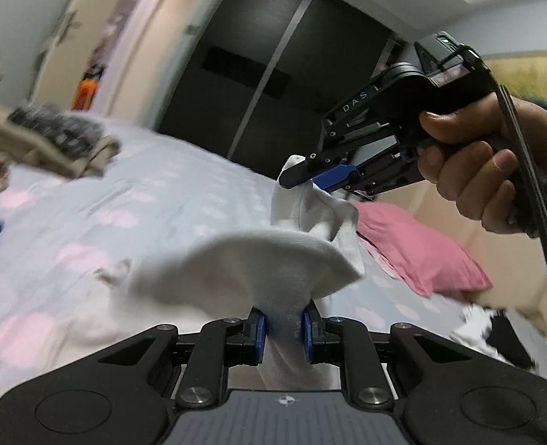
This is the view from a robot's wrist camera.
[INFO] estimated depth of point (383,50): 2.6 meters.
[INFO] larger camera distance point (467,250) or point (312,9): Point (312,9).
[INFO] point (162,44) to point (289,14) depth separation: 0.9 meters.
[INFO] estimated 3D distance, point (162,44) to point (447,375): 4.3 meters.
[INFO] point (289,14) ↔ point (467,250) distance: 2.5 meters.
